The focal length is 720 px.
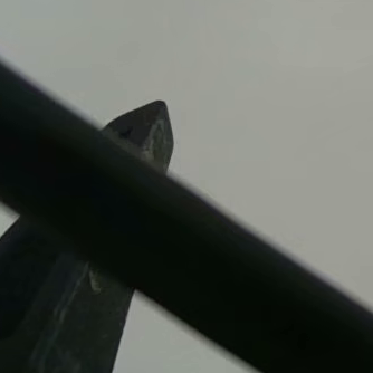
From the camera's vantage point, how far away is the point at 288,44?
0.910 feet

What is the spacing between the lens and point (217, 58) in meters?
0.280

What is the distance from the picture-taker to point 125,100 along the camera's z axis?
0.901 ft

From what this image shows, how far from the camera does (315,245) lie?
0.211 meters

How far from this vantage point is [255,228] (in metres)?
0.221

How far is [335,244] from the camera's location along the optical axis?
20.9cm

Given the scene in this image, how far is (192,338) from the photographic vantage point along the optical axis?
20.2 centimetres

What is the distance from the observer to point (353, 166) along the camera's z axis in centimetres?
22.8

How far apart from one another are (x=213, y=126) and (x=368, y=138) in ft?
0.178

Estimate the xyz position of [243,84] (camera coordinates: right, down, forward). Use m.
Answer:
(0.021, -0.037, 0.267)

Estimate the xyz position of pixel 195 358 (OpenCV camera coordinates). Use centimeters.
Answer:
(0.3, 4.5, 19.8)

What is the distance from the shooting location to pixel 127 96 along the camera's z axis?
0.275 meters

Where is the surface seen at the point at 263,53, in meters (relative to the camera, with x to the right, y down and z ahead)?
(0.030, -0.051, 0.276)
